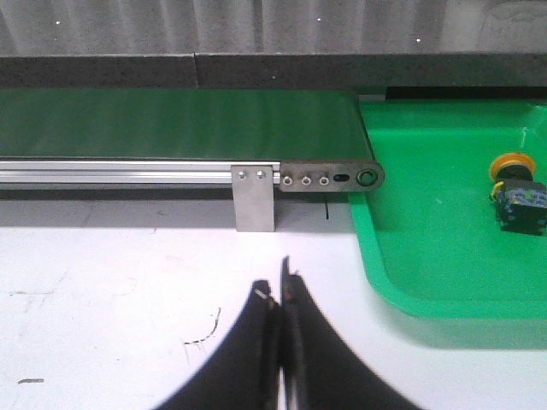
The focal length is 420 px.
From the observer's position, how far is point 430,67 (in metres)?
0.471

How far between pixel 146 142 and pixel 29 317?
0.157 metres

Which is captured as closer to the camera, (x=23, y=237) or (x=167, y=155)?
(x=167, y=155)

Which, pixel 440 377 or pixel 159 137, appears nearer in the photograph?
pixel 440 377

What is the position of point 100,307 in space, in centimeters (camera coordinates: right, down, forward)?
(-12.2, 8.1, 30.3)

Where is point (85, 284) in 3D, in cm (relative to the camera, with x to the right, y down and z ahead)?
(-14.1, 6.7, 32.2)

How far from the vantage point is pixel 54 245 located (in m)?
0.357

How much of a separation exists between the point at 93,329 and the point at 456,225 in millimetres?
299

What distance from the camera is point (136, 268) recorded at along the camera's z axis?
13.13 inches

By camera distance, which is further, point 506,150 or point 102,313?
point 506,150

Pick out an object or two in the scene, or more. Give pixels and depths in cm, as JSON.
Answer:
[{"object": "green tray", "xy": [427, 273], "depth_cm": 32.2}, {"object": "button", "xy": [514, 190], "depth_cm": 35.2}]

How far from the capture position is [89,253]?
349 mm

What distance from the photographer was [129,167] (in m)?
0.335

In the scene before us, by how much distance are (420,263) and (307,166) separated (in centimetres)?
11.7

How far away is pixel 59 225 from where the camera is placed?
38.0cm

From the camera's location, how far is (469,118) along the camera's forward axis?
506 mm

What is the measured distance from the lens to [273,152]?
33.9 cm

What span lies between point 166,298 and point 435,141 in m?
0.355
